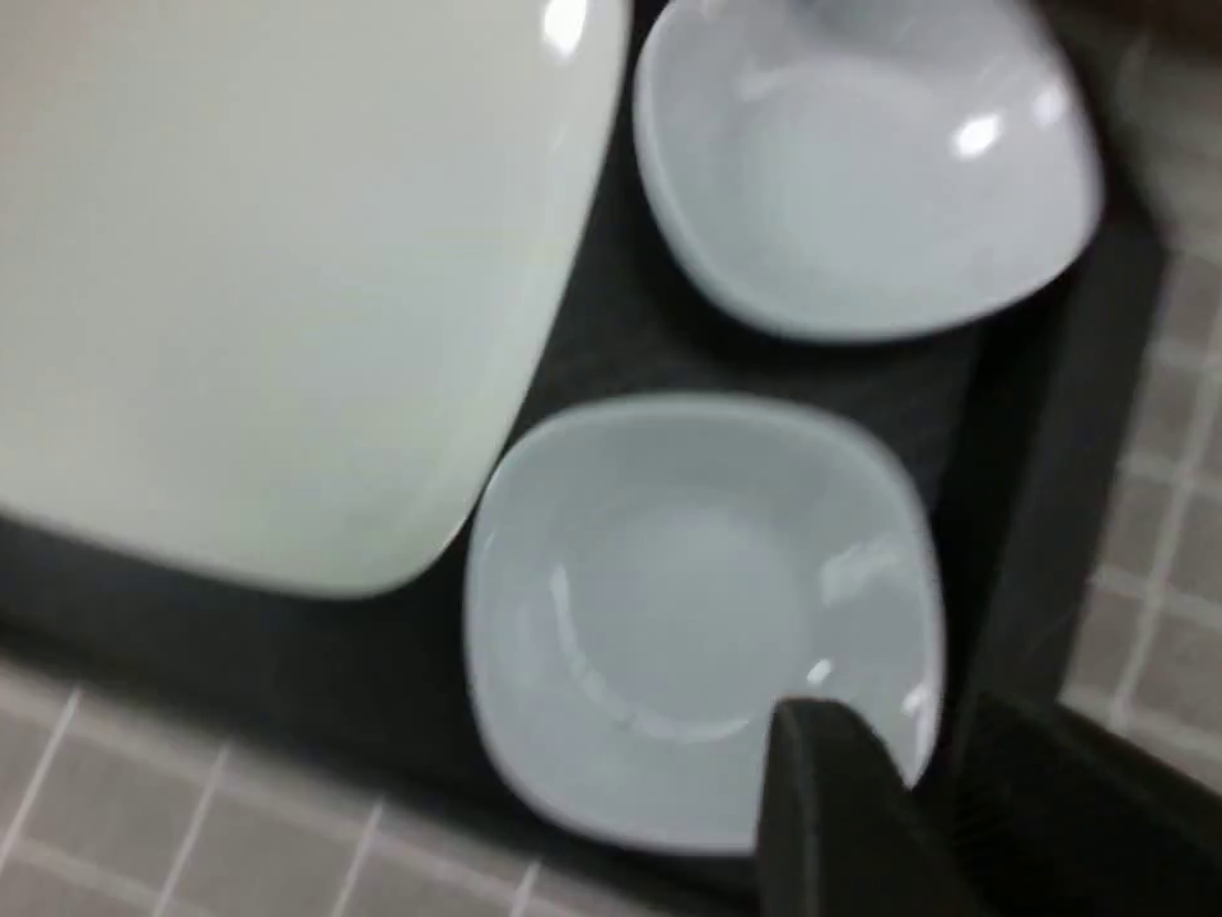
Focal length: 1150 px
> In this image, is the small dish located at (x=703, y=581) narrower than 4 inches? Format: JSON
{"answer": false}
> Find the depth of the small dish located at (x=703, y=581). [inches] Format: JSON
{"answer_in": 13.7}
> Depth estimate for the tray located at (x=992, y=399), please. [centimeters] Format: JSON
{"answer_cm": 35.1}
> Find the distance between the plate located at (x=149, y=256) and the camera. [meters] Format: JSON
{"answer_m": 0.363}
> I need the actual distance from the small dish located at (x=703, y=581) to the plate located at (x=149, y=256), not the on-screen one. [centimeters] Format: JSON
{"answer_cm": 19.9}
